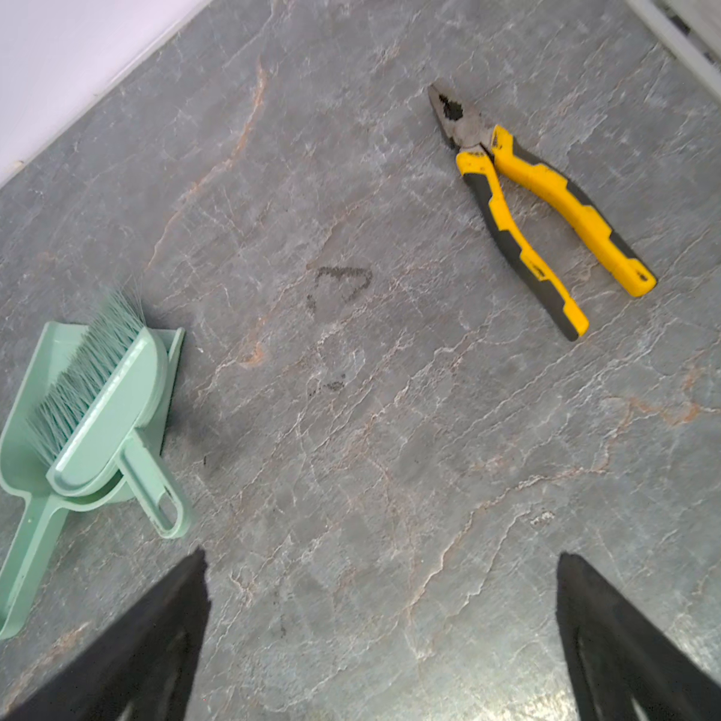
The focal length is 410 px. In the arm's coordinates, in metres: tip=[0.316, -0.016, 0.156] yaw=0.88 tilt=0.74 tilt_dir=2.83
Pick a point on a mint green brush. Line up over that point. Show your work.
Mint green brush: at (88, 422)
Going straight down, the gripper lands at: (460, 497)
Offset right in the picture ~ -0.267 m
Offset up in the picture ~ 0.045 m
Picture right, in the arm's axes = (cos(yaw), sin(yaw)) = (cos(0.88), sin(0.88)) = (0.637, 0.771)
Picture up, in the arm's axes = (-sin(yaw), cos(yaw)) = (-0.771, 0.637)
Move = offset right * picture right + offset up * picture up = -0.267 * (0.637, 0.771) + 0.045 * (-0.771, 0.637) = (-0.205, -0.177) m
New position = tip + move = (0.316, -0.016) + (-0.205, -0.177) = (0.111, -0.193) m
Distance to move = sqrt((-0.205)**2 + (-0.177)**2) = 0.271 m
Lined up already (within 0.02 m)? 0.271 >= 0.02, so no
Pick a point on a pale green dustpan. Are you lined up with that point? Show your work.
Pale green dustpan: at (23, 482)
Going straight down, the gripper lands at: (460, 497)
Offset right in the picture ~ -0.318 m
Offset up in the picture ~ 0.005 m
Picture right, in the arm's axes = (cos(yaw), sin(yaw)) = (cos(0.88), sin(0.88)) = (0.637, 0.771)
Picture up, in the arm's axes = (-sin(yaw), cos(yaw)) = (-0.771, 0.637)
Move = offset right * picture right + offset up * picture up = -0.318 * (0.637, 0.771) + 0.005 * (-0.771, 0.637) = (-0.206, -0.242) m
New position = tip + move = (0.316, -0.016) + (-0.206, -0.242) = (0.110, -0.258) m
Distance to move = sqrt((-0.206)**2 + (-0.242)**2) = 0.318 m
Lined up (within 0.02 m)? 0.318 >= 0.02, so no
